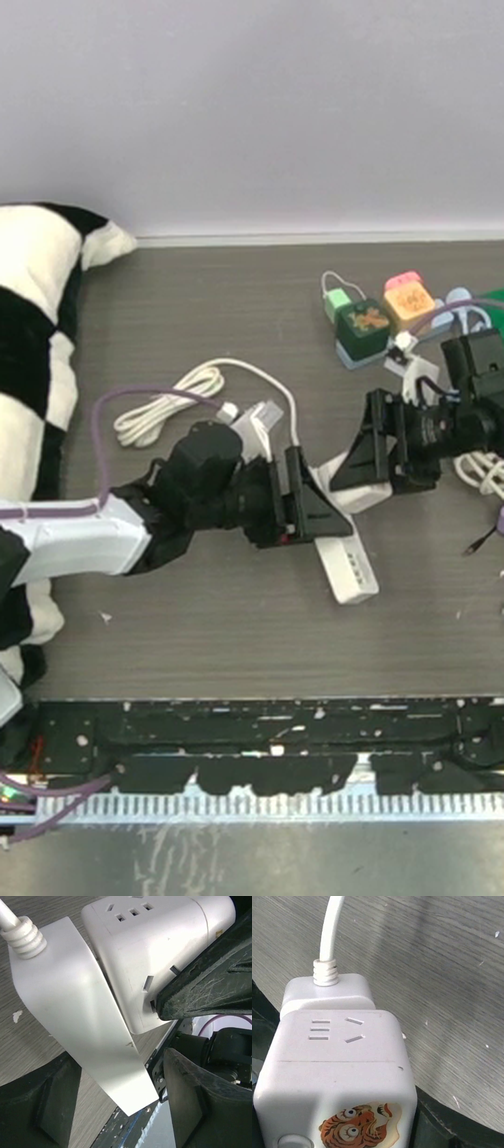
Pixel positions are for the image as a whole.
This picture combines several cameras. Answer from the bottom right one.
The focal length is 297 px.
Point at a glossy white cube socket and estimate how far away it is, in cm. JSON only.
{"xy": [334, 1065], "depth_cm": 10.4}
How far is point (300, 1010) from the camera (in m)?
0.132
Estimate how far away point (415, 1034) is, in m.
0.224
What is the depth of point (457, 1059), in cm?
20.4
